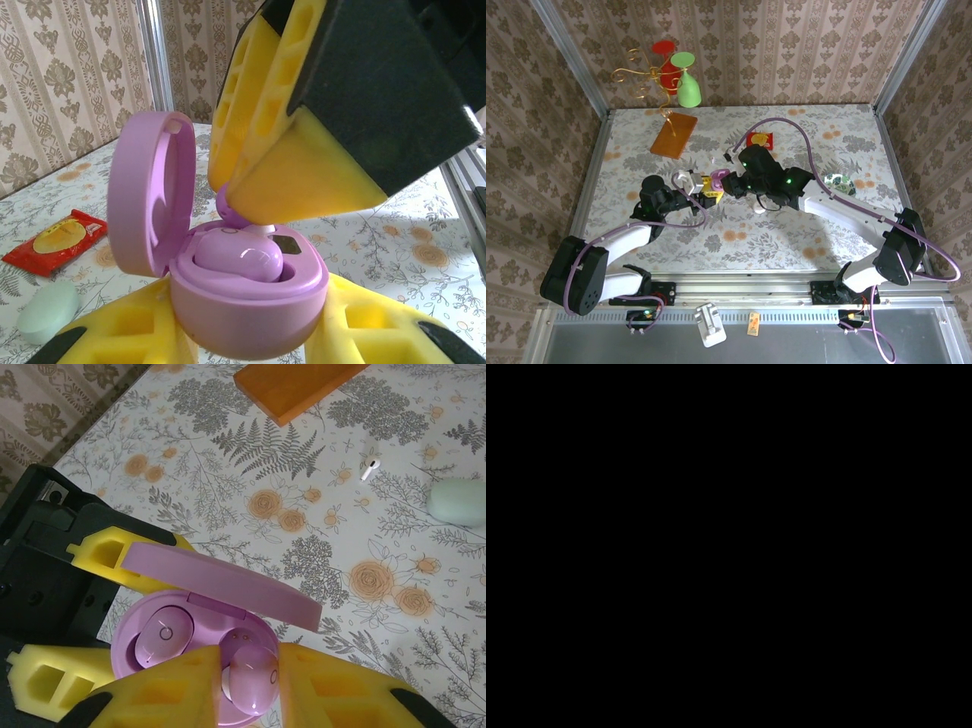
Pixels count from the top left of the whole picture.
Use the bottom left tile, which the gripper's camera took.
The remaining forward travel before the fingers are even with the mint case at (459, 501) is 19.7 cm.
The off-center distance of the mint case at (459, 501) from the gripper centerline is 20.2 cm right.
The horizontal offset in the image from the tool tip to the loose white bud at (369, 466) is 14.0 cm right.
